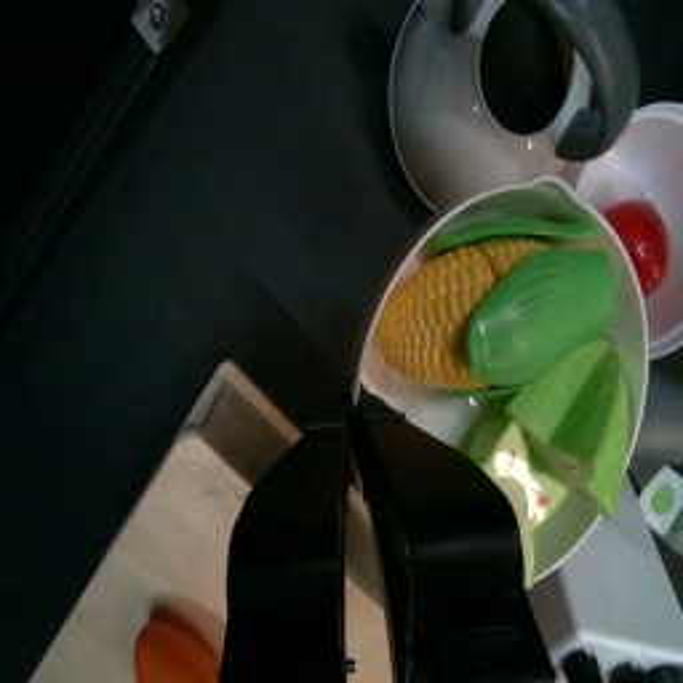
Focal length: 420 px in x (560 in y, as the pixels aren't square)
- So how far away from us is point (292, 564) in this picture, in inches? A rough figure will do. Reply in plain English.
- The z-distance from the camera to point (292, 564) is 3 inches.
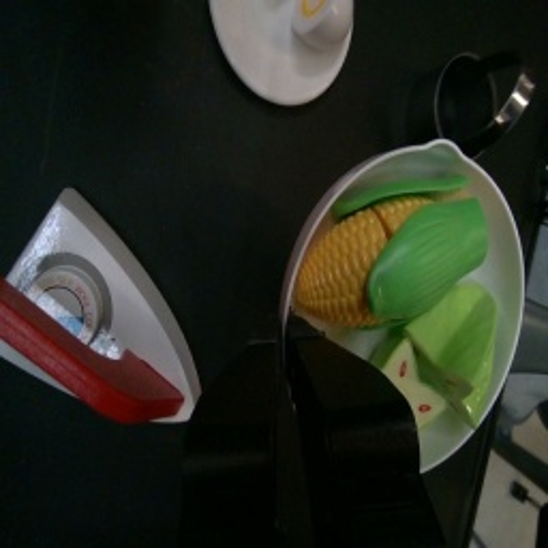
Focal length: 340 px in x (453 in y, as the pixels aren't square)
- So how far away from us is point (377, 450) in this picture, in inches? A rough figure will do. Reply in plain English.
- The z-distance from the camera to point (377, 450) is 3 inches.
